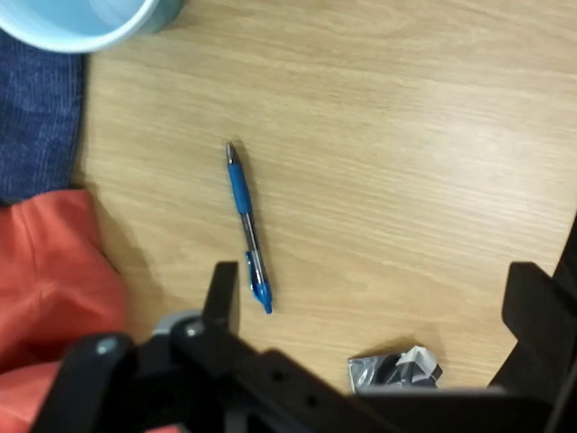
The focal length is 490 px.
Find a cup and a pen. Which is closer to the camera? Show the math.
Cup: at (69, 16), depth: about 29.8 cm
Pen: at (260, 287), depth: about 39.1 cm
Comparison: 29.8 < 39.1
Closer to the camera: cup
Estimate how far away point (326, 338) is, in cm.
41.8
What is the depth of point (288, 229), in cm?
38.6
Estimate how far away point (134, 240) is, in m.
0.390
